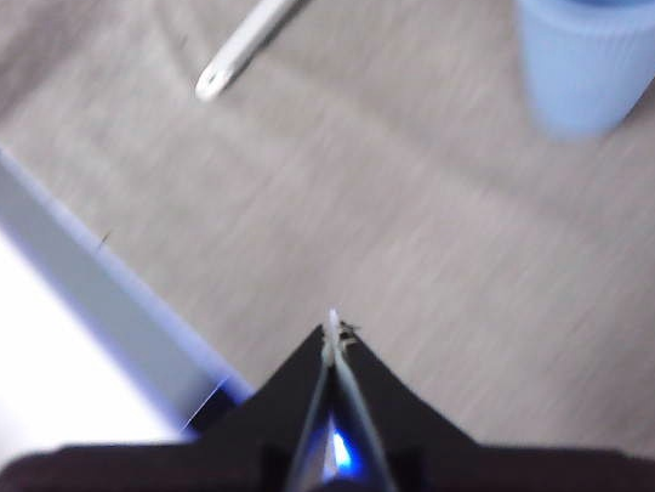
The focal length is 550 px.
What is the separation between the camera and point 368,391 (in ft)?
0.315

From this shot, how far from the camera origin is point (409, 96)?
34.4 centimetres

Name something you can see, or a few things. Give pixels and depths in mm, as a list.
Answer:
- cup [602,34]: 215 mm

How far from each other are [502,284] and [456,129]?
9.9cm

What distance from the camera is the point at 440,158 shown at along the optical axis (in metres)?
0.325

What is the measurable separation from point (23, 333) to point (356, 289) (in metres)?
0.229

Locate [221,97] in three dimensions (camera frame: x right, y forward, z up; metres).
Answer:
(-0.075, 0.387, 0.105)

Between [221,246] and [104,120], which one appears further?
[104,120]

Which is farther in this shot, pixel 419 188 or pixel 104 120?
pixel 104 120

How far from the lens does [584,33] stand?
0.217m

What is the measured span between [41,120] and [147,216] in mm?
139

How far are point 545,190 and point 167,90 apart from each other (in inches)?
10.69

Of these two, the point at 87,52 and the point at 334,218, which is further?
the point at 87,52

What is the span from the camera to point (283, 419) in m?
0.087

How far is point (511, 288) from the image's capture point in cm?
29.1

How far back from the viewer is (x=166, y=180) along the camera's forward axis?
1.236 feet

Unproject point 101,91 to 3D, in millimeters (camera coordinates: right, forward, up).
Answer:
(-173, 421, 118)

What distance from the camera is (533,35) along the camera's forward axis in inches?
9.56
